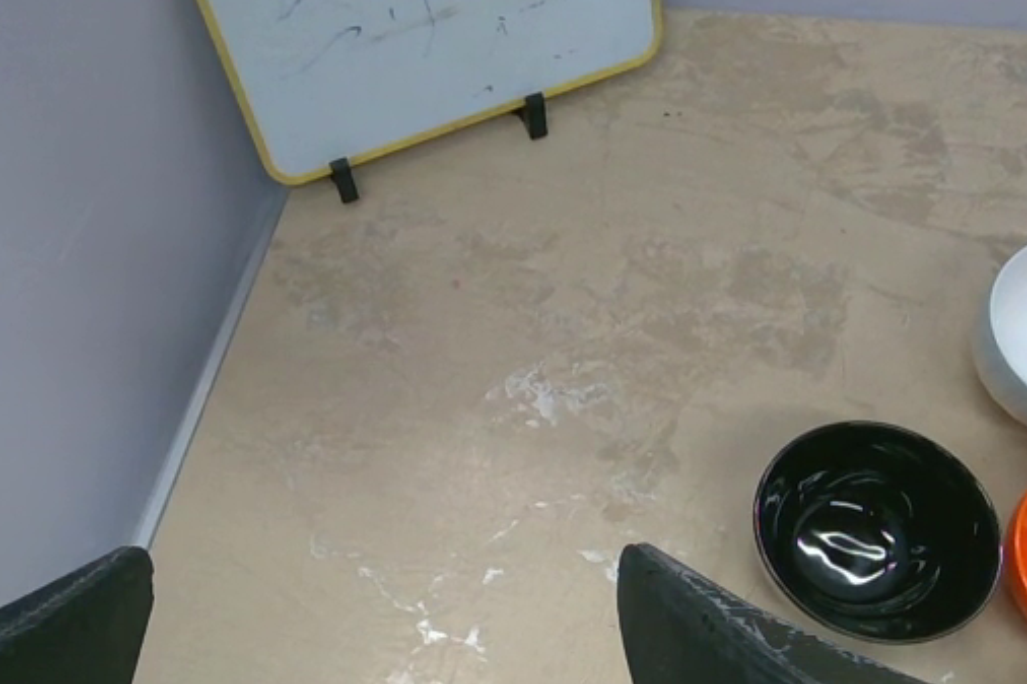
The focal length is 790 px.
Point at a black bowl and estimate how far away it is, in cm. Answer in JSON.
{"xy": [877, 534], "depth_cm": 41.6}
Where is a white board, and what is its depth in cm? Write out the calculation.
Location: (364, 47)
Edges: (224, 60), (646, 60)
Span in pixels = 646 - 224 = 422 px
Physical span ≈ 29.7 cm
Depth = focal length × physical span / span in pixels = 790 × 29.7 / 422 = 55.6 cm
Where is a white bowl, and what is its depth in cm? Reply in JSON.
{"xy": [1021, 327], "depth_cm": 43.1}
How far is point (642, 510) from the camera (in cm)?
46.1
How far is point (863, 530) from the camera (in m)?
0.418
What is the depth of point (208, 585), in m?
0.486
